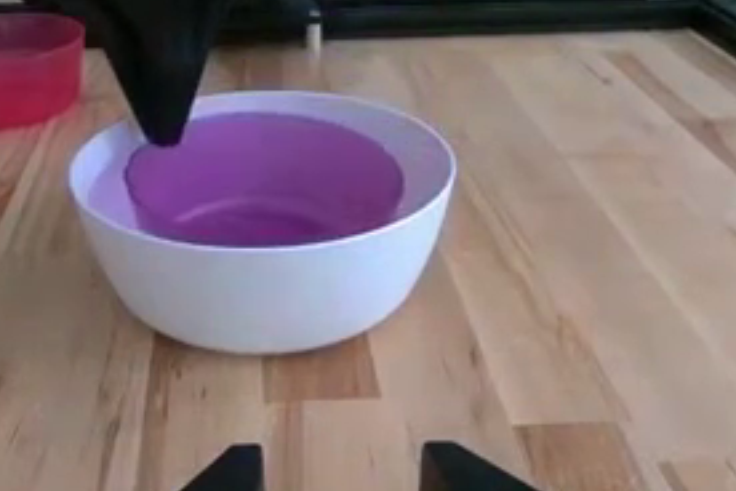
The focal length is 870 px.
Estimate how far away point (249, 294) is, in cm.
32.2
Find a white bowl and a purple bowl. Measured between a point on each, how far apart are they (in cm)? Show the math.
White bowl: at (241, 300), depth ≈ 32.4 cm
Purple bowl: at (270, 180), depth ≈ 42.9 cm
Gap across the image ≈ 6.4 cm
Depth gap = 42.9 - 32.4 = 10.5 cm
Straight-line distance = sqrt(gap across the image^2 + depth gap^2) = sqrt(6.4^2 + 10.5^2) = 12.3 cm
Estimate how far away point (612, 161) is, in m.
0.498
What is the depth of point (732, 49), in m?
0.662
